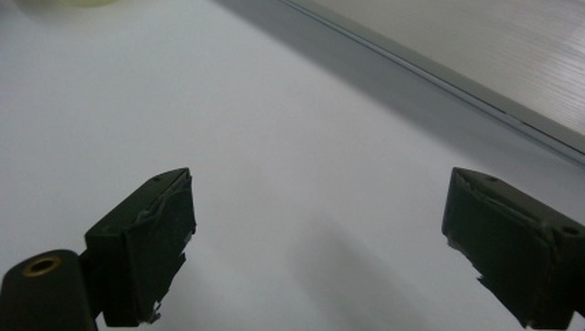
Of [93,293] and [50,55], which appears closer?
[93,293]

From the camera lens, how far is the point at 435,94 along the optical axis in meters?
0.196

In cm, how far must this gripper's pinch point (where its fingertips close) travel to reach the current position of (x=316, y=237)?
4.7

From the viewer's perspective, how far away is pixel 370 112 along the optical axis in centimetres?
19.2

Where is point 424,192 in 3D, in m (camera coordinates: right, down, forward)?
(0.070, 0.015, 0.159)

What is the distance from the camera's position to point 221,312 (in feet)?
0.435

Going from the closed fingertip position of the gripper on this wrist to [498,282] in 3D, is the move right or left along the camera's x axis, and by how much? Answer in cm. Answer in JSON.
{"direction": "right", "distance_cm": 4.1}

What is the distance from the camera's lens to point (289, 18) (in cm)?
25.3

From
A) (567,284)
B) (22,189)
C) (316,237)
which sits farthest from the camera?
(22,189)

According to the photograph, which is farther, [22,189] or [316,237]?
[22,189]

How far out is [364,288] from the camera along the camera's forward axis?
0.442ft

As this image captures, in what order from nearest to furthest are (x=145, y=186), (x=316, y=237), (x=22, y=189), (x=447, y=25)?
(x=145, y=186) < (x=316, y=237) < (x=22, y=189) < (x=447, y=25)

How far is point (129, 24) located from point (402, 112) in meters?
0.238

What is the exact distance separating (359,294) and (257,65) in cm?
16.8

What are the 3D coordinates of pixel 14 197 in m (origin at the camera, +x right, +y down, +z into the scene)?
(-0.156, 0.018, 0.168)

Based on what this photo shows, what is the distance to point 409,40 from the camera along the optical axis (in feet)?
0.666

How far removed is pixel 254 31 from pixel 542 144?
0.702ft

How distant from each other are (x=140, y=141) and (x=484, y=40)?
236mm

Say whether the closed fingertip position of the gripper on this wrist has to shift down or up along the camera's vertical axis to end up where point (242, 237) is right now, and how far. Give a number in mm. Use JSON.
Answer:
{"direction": "down", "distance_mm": 30}

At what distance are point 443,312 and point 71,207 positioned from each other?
194mm

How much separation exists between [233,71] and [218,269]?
0.142m

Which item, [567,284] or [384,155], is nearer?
[567,284]

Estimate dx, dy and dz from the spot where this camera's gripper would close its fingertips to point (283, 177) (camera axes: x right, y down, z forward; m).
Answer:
(-0.014, 0.000, 0.056)

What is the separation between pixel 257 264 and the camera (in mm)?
143

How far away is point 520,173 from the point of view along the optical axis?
0.162 metres

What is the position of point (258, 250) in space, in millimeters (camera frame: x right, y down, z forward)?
(-16, 42, 147)

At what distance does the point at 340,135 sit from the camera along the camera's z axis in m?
0.183
